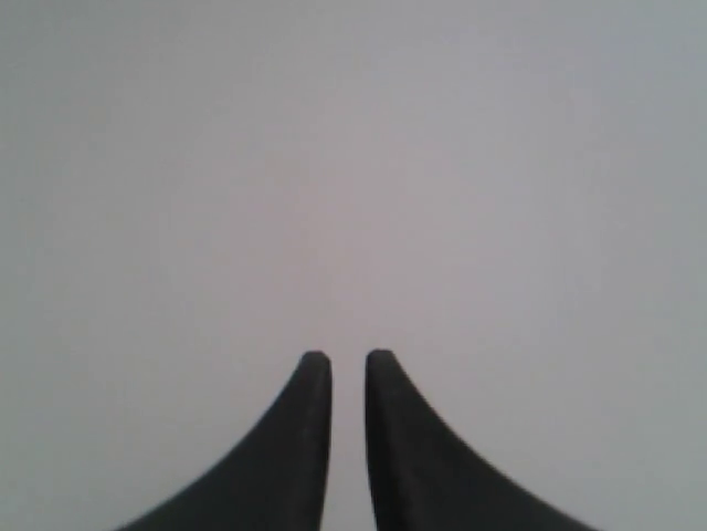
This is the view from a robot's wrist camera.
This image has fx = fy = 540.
**Now determine: pixel <340, 49> or pixel <479, 466>, which is farther from the camera?**
Pixel <340, 49>.

**For this image, determine the depth of pixel <334, 45>.**
0.391 metres.

**the depth at pixel <310, 419>?**
0.087 metres.

**Quick one: pixel <287, 35> nearer the lens than pixel <259, 486>? Return a boolean.**
False

**Give an estimate of the distance between pixel <259, 486> and pixel <479, 466>.**
0.029 metres.

**does pixel <372, 54> exceed 0.2 metres in distance from the camera
Return a boolean.**
True

**Not the pixel distance, the real one: how far is pixel <310, 419> from pixel <334, 45>?**
0.347 metres.

